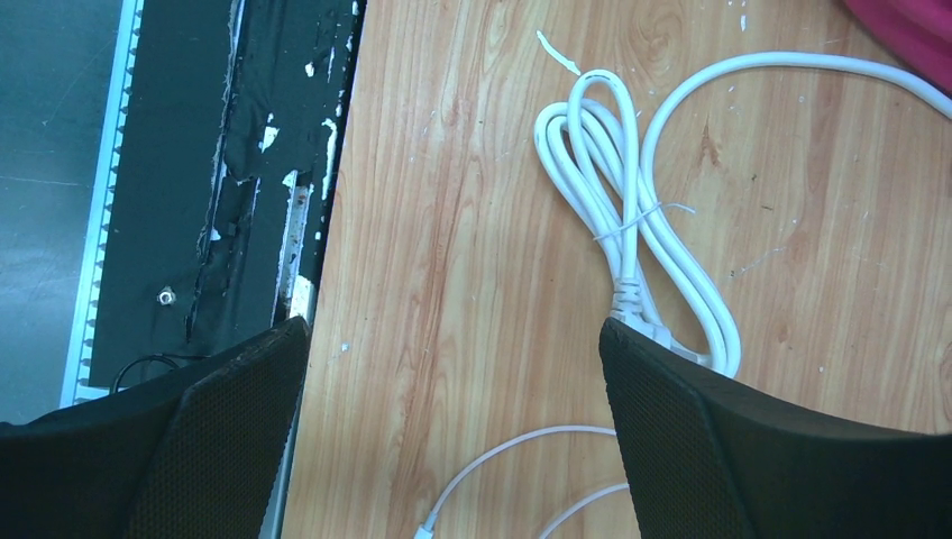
whats the distance gripper tips -> the red cloth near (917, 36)
(Unit: mm) Close to 292 millimeters.
